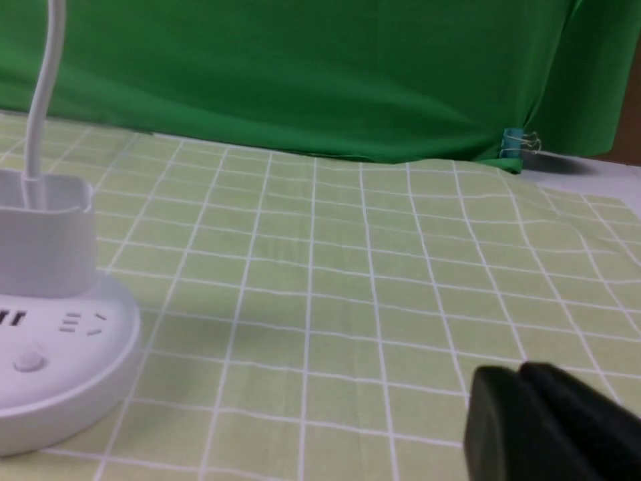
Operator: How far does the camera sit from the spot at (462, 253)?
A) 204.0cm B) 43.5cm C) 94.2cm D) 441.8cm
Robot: B)
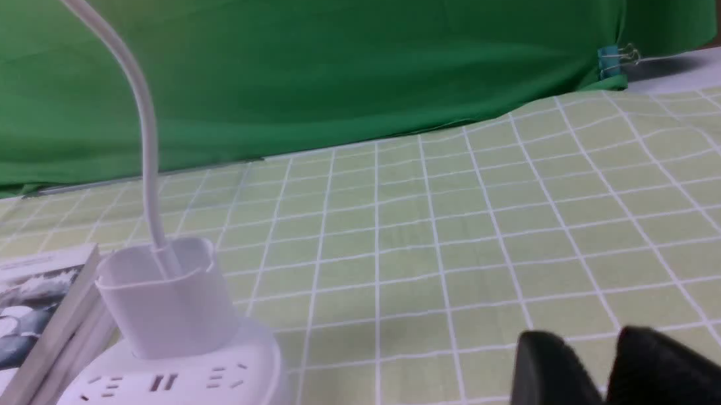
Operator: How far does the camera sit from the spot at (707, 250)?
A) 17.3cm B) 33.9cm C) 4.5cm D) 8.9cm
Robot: B)
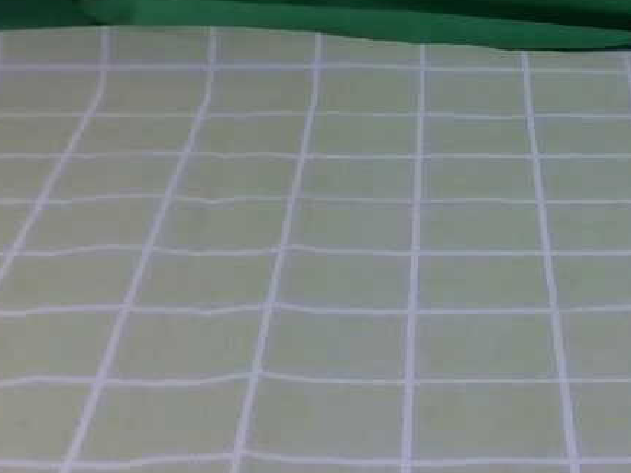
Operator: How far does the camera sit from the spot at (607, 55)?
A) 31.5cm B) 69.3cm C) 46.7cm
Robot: B)
